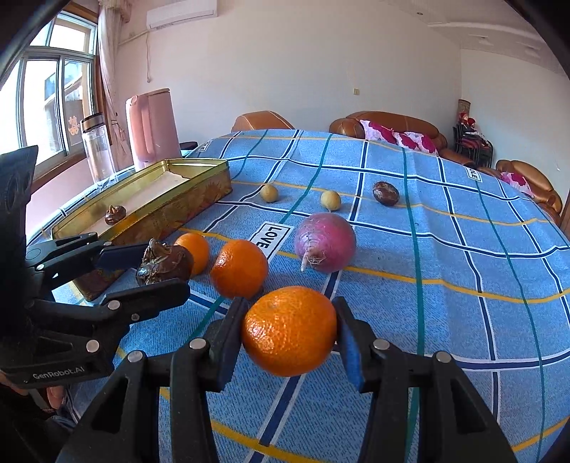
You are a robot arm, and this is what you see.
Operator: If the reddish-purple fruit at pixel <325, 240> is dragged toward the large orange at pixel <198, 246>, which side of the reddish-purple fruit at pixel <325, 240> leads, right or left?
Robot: left
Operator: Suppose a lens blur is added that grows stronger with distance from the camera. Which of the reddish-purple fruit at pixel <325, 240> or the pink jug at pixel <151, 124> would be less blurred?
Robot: the reddish-purple fruit
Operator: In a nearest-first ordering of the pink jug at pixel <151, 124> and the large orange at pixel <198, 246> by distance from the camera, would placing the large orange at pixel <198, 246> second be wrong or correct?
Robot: wrong
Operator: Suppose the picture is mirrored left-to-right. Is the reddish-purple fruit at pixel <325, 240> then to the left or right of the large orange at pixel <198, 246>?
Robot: left
